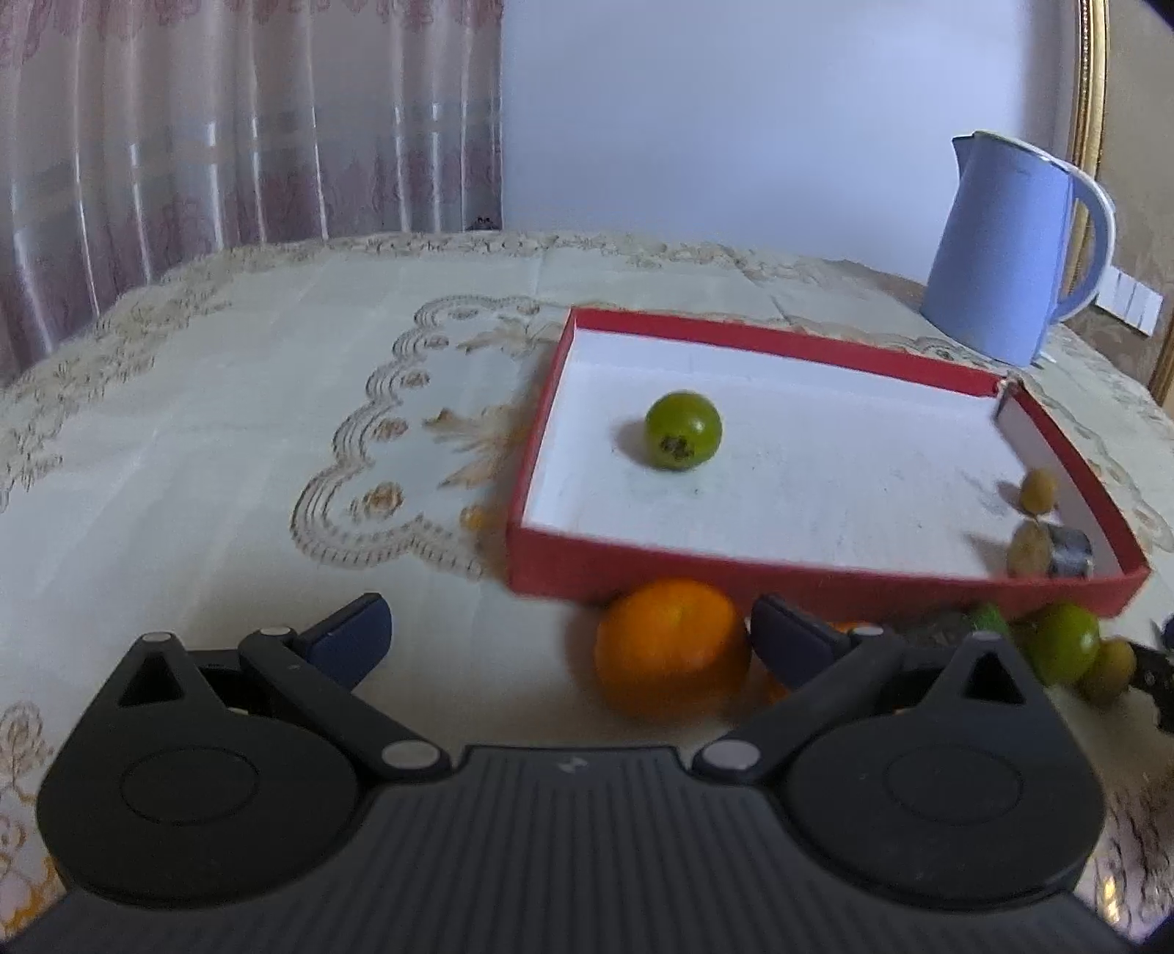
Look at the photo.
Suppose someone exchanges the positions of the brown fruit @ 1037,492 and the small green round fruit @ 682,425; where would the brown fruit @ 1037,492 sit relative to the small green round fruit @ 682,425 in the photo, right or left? left
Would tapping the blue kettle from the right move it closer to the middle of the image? yes
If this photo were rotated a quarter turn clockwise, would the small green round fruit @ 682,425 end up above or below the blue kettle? above
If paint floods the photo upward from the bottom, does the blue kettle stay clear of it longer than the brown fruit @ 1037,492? yes
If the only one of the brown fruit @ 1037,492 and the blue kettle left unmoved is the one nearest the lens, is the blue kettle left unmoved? no
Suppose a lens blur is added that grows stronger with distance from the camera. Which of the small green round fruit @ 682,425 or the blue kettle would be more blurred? the blue kettle
